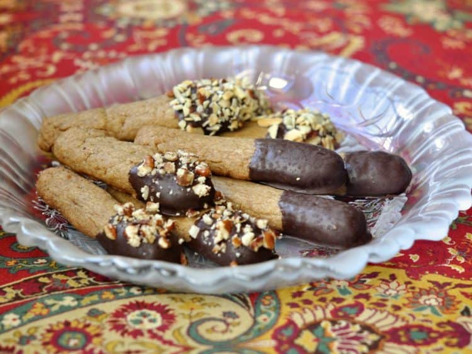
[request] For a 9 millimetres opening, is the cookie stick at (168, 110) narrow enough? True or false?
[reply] False
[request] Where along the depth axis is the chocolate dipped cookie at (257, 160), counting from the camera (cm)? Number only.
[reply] 42.9
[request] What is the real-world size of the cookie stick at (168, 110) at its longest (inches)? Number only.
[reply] 4.5
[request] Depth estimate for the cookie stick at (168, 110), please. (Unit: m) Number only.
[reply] 0.467
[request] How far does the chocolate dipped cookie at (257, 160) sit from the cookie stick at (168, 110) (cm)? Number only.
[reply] 6.3
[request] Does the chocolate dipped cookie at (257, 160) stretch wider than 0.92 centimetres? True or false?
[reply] True
